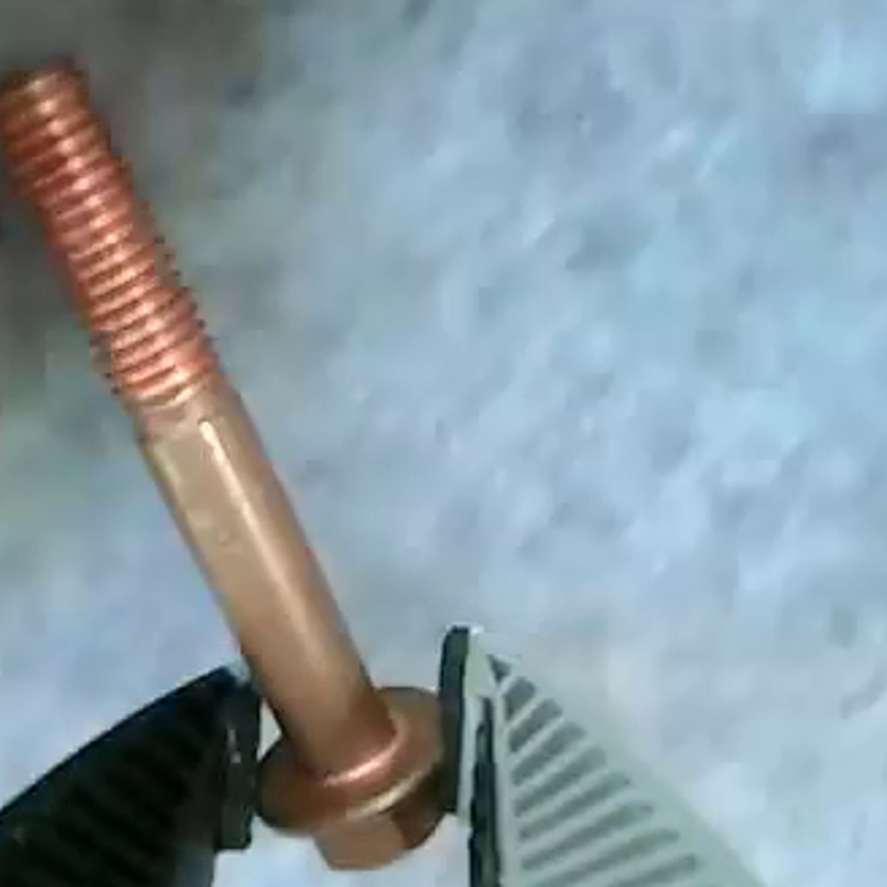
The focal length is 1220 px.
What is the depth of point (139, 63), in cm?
9.5
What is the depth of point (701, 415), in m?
0.12
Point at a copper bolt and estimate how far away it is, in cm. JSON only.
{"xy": [217, 463], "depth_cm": 10.2}
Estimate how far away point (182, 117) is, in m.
0.10
